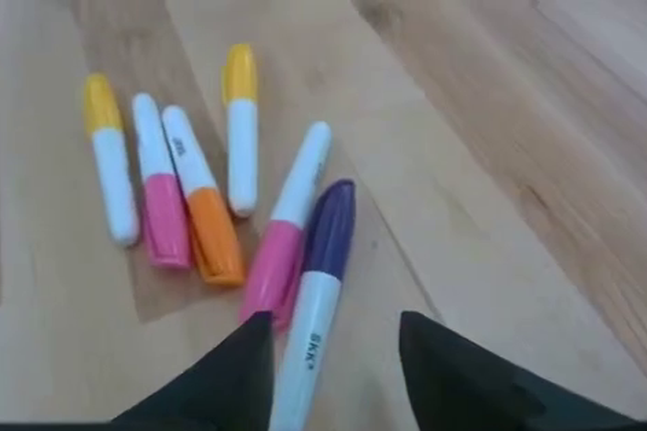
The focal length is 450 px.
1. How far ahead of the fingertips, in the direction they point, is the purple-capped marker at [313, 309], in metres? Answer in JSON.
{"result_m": 0.020}
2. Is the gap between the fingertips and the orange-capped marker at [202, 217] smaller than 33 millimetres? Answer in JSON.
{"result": false}
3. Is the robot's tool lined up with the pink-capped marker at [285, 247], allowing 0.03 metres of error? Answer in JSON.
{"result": true}
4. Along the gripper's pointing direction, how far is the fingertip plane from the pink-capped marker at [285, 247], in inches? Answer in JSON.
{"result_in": 1.5}
